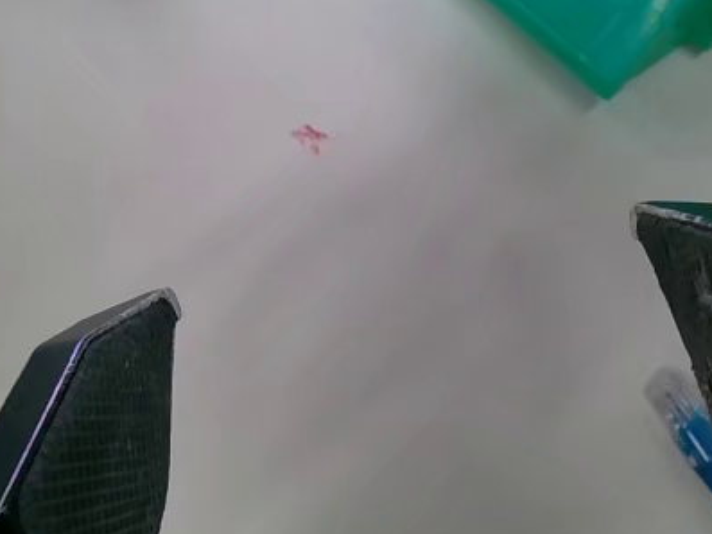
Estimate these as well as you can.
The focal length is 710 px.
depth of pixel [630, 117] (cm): 22.9
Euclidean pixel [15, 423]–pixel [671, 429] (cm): 16.6
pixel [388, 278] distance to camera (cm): 21.0
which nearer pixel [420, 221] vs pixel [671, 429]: pixel [671, 429]
